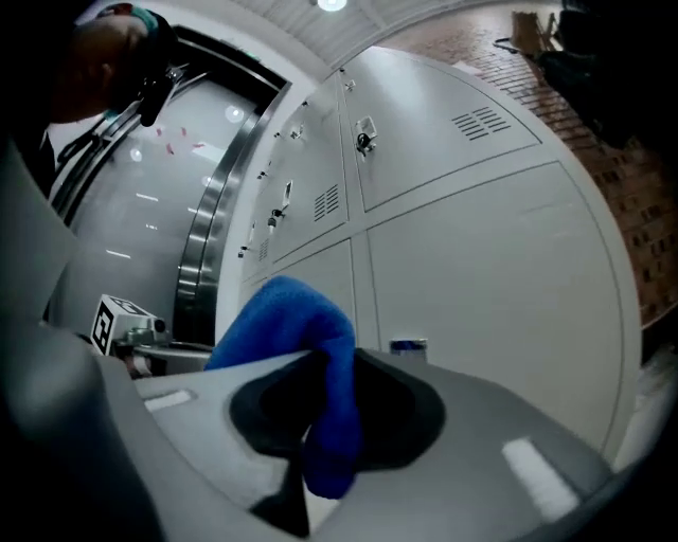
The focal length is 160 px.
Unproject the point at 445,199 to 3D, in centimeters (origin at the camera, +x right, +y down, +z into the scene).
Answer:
(12.2, -8.1, 15.6)

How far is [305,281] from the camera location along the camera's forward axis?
0.972ft

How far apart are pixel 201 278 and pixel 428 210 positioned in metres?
0.754

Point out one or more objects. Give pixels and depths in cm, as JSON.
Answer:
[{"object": "door", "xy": [478, 276], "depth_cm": 12.3}, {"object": "cloth", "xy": [292, 317], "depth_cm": 9.3}]

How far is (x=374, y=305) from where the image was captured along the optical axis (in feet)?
0.632

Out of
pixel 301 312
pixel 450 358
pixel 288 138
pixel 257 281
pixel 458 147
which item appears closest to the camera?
pixel 301 312

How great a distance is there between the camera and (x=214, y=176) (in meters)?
0.734

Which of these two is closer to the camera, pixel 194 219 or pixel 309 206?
pixel 309 206

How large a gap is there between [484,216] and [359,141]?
0.749 ft

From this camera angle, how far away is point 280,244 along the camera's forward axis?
407mm

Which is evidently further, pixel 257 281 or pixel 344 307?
pixel 257 281

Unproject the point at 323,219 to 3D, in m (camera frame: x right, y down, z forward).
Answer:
(-0.030, -0.097, 0.299)

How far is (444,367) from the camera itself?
12.5 cm

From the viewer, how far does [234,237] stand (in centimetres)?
64.2

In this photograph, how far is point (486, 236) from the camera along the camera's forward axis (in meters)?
0.122

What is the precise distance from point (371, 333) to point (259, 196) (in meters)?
0.821

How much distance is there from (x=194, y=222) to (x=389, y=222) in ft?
3.017

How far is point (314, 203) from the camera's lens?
338 mm
